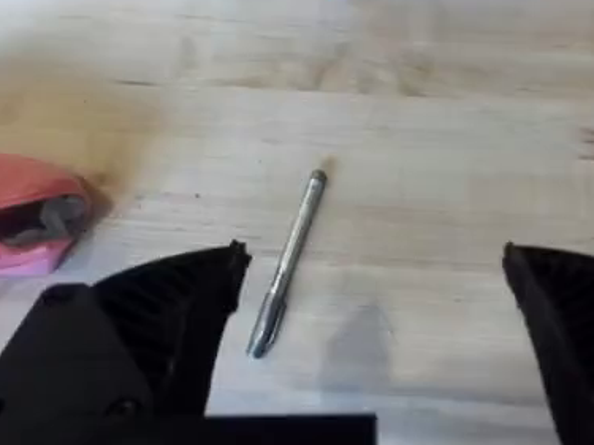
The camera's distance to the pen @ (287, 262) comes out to 41.7 centimetres.
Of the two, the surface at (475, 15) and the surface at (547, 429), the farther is the surface at (475, 15).
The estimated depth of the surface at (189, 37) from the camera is 49.1 centimetres.
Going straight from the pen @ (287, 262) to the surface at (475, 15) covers 25.3 centimetres.
